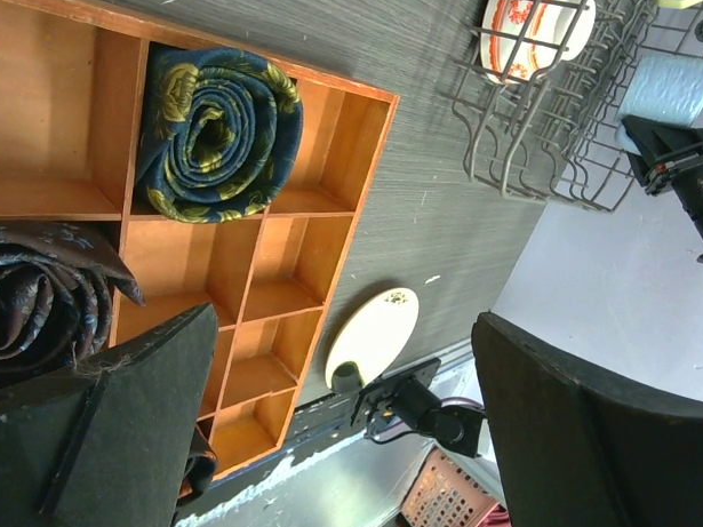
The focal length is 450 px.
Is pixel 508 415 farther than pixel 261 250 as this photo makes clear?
No

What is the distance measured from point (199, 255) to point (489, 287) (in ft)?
1.891

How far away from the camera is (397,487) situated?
3.299 feet

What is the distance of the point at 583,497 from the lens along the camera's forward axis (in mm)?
79

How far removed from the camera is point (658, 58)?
553mm

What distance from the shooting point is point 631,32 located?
2.026 feet

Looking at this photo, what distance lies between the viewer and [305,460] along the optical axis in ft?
1.981

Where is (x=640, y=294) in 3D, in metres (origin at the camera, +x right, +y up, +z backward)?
(0.475, -0.051, -0.729)

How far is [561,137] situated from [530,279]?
0.293m

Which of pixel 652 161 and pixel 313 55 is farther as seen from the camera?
pixel 652 161

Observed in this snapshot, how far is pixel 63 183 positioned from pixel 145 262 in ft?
0.249

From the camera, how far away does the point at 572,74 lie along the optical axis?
0.567m

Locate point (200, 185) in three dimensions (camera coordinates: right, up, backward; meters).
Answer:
(-0.082, 0.042, -0.243)

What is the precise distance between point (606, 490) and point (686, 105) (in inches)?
24.88

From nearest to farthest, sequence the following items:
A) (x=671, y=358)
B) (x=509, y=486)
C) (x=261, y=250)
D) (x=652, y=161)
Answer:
(x=509, y=486), (x=261, y=250), (x=652, y=161), (x=671, y=358)

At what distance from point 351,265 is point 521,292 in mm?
527

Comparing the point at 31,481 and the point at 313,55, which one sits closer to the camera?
the point at 31,481

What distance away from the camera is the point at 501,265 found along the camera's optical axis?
0.756 meters

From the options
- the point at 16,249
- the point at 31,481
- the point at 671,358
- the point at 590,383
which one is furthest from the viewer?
the point at 671,358

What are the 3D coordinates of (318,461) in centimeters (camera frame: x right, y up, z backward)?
(-4.7, -28.1, -63.3)

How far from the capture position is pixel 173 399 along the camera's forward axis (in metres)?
0.112

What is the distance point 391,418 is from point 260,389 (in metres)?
0.398

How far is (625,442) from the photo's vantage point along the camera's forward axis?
6.7 cm
